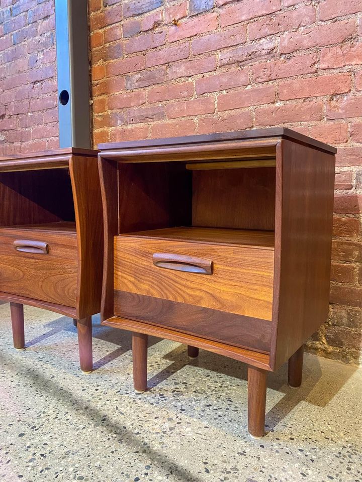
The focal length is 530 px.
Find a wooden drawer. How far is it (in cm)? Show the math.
Pixel: (197, 290)
Endpoints: (115, 264), (271, 304)
Size in pixels = √((271 - 115)² + (304 - 264)²) = 161 px
Actual size ≈ 31.0 cm
Depth = focal length × actual size / size in pixels = 530 × 31.0 / 161 = 102.0 cm
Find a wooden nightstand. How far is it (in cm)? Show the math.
Pixel: (219, 248)
Endpoints: (186, 138), (262, 434)
Size in pixels = √((262 - 186)² + (434 - 138)²) = 306 px
Actual size ≈ 61.2 cm
Depth = focal length × actual size / size in pixels = 530 × 61.2 / 306 = 106.0 cm
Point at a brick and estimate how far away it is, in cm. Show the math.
Pixel: (318, 35)
Endpoints: (279, 45), (355, 26)
Size in pixels = √((355 - 279)² + (45 - 26)²) = 78 px
Actual size ≈ 18.7 cm
Depth = focal length × actual size / size in pixels = 530 × 18.7 / 78 = 127.1 cm
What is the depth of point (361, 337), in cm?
129.3
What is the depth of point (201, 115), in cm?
148.4
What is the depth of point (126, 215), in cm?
114.6
